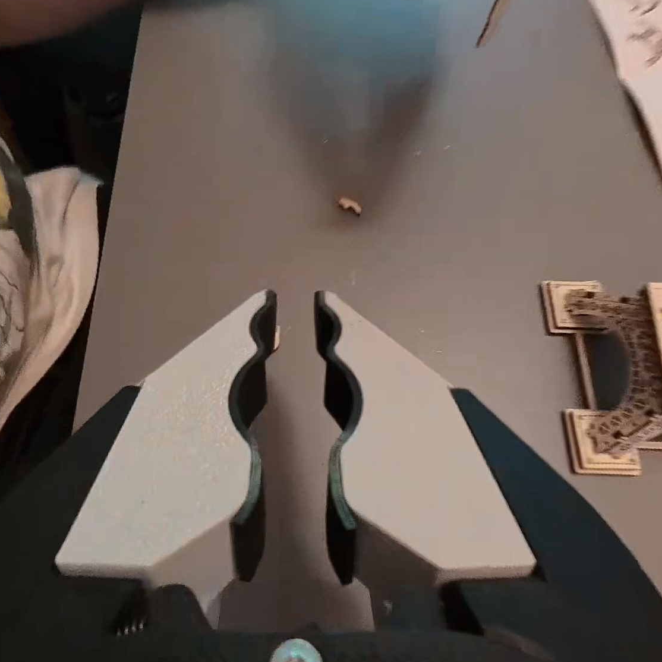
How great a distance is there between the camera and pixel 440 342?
213 mm

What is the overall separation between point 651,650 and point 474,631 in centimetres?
2.0

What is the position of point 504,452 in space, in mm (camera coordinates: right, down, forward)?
(29, 21, 82)

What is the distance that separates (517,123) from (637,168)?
0.06 m

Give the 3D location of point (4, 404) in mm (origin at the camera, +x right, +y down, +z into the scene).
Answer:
(-167, 38, 230)

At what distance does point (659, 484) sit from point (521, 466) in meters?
0.16

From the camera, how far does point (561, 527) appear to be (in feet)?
0.23

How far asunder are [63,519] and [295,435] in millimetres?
130

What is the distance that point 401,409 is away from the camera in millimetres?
90

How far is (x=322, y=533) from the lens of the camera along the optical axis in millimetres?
179

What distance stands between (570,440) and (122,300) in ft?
0.65

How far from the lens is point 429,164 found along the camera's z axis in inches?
9.85

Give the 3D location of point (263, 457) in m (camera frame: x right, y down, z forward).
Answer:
(-0.028, 0.051, 0.188)

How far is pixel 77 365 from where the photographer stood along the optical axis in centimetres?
25.2

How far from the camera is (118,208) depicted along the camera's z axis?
0.739 ft

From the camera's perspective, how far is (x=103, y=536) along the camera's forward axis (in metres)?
0.06

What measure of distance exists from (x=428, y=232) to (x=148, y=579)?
0.668 feet

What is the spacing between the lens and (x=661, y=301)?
0.608ft
